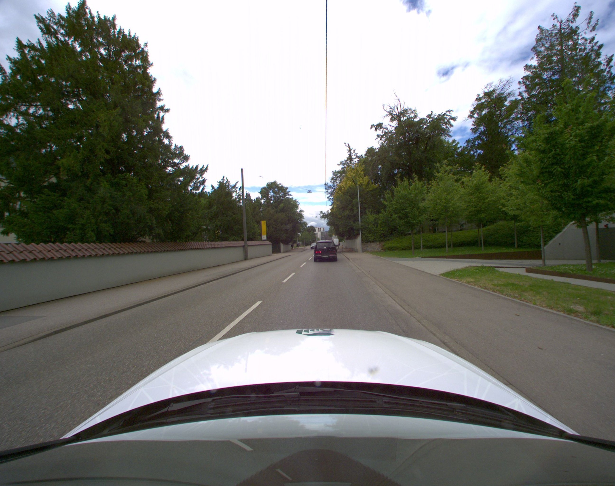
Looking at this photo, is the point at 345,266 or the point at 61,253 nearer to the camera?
the point at 61,253

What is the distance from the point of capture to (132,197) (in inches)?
394

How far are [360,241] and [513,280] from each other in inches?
862

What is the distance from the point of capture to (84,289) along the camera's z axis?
801 cm

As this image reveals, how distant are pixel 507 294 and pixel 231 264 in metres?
19.0

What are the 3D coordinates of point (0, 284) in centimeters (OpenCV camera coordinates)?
(-803, 109, 594)

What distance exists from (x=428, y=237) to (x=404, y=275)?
19257 millimetres

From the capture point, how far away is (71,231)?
9.70 m

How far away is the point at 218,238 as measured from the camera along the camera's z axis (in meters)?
27.5

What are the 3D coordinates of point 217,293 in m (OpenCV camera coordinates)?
(-3.12, 1.69, 7.64)

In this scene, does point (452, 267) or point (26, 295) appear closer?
point (26, 295)

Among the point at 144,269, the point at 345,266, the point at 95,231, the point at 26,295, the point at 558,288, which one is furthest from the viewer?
the point at 345,266

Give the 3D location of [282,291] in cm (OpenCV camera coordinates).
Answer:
(-93, 158, 739)

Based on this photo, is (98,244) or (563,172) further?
(98,244)

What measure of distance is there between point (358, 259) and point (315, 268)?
594 centimetres

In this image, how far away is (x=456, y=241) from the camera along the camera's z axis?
25.6 meters

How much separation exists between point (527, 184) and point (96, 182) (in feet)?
60.0

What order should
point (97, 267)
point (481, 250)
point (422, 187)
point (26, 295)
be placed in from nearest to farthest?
point (26, 295) < point (97, 267) < point (422, 187) < point (481, 250)

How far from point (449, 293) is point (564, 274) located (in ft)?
18.2

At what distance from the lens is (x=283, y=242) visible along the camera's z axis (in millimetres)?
43707

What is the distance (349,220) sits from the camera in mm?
33772

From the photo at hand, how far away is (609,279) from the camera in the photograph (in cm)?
675

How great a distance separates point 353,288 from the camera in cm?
769
